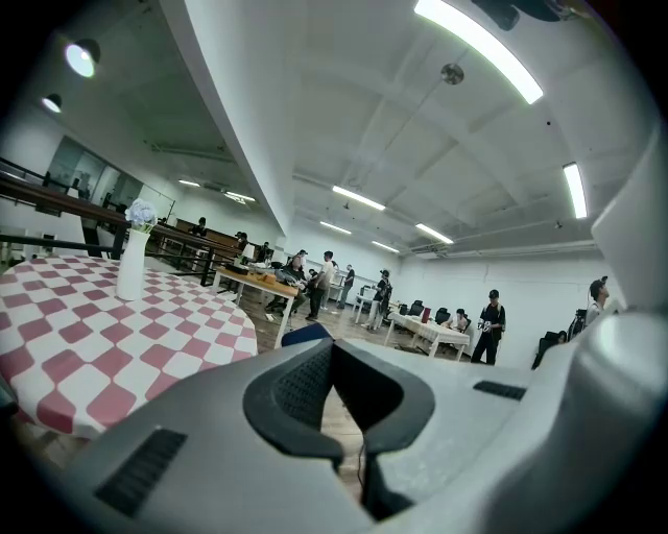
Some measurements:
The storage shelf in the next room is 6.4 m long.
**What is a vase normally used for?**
Holding flowers

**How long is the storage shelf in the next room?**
6.4 m

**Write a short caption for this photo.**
A fisheye view of a large white room with people around tables and a flower vase on a checkered table.

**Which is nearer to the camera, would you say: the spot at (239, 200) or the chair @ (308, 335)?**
The closer one is the chair @ (308, 335).

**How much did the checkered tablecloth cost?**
The photo doesn't show what the tablecloth cost, so I can't tell.

